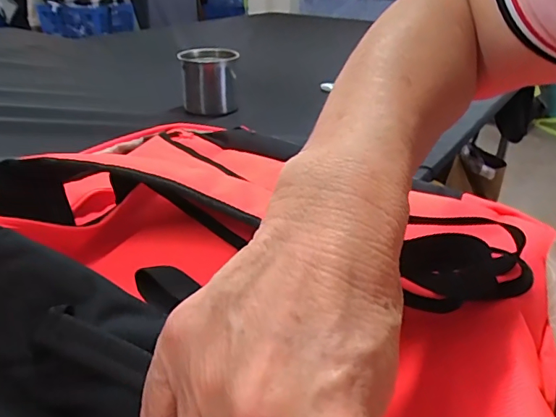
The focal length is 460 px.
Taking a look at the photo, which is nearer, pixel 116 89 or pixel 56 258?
pixel 56 258

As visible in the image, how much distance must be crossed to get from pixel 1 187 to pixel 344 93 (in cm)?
30.9

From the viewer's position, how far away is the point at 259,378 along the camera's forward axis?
141 millimetres

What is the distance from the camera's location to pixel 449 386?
27.4 cm

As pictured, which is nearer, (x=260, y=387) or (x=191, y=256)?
(x=260, y=387)

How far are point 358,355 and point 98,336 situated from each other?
0.167 metres

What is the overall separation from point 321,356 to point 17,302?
220mm

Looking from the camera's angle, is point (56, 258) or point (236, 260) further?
point (56, 258)

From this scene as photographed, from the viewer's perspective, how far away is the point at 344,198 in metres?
0.176

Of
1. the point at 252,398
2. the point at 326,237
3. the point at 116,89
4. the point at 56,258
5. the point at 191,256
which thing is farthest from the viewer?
the point at 116,89

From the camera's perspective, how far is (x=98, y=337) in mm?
254

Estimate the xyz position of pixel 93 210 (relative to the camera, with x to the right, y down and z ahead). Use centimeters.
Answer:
(-18.5, 0.2, 46.3)

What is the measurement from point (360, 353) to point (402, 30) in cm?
18.6

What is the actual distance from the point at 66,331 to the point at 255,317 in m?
0.150

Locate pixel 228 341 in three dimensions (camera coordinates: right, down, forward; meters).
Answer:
(-0.016, 0.044, 0.153)

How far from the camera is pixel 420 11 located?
0.265m

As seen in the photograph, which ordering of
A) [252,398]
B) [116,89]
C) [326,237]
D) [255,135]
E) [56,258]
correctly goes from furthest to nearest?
[116,89], [255,135], [56,258], [326,237], [252,398]

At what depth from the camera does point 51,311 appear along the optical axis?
0.268 metres

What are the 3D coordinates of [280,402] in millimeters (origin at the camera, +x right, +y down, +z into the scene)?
(1, 58, 137)

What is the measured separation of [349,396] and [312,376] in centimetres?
1.2

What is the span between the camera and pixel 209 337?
0.509ft

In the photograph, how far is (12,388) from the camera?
0.274 m

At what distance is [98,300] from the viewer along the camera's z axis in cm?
28.2
